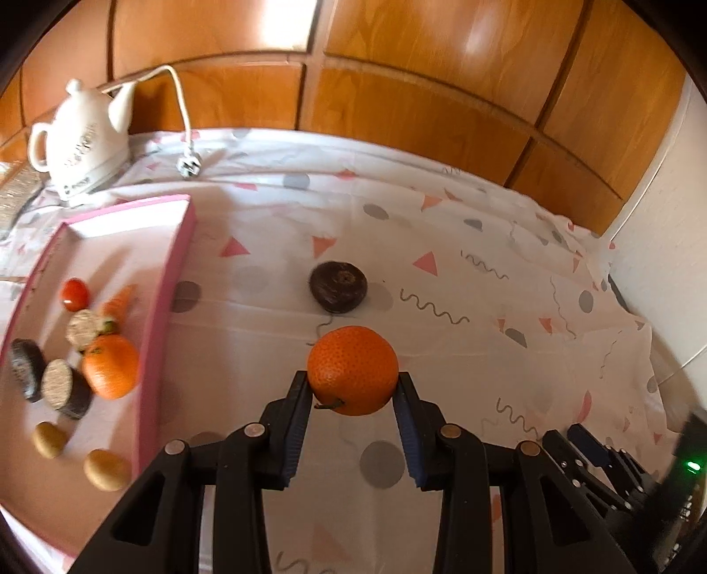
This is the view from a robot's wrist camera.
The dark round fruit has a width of 4.3 cm.
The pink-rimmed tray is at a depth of 15.3 cm.
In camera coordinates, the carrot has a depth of 14.3 cm.
